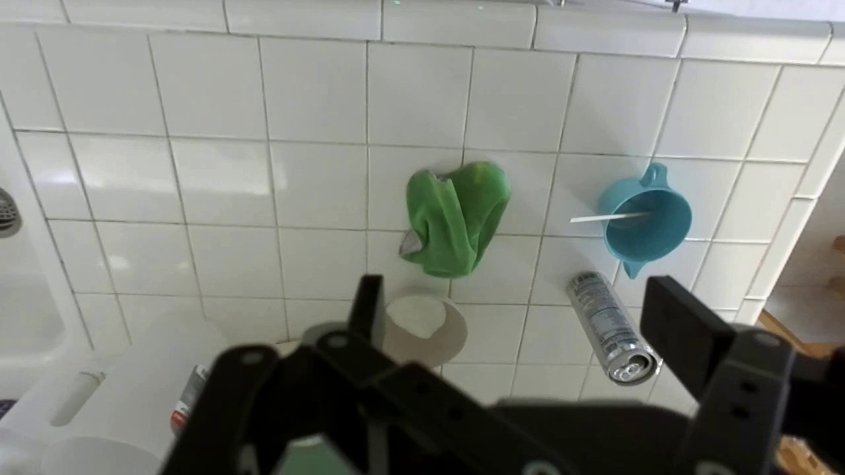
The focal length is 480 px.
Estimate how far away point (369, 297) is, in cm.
13.8
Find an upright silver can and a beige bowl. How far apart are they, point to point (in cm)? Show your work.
Upright silver can: at (610, 326), depth ≈ 54.9 cm
Beige bowl: at (433, 340), depth ≈ 67.3 cm
Gap across the image ≈ 20.3 cm
Depth gap = 67.3 − 54.9 = 12.4 cm
Distance = √(gap across the image² + depth gap²) = √(20.3² + 12.4²) = 23.8 cm
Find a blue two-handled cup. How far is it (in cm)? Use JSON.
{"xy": [644, 227], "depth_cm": 59.6}
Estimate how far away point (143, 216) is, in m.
0.592
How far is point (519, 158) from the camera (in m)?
0.566
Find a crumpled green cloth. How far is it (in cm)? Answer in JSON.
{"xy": [455, 221], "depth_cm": 56.7}
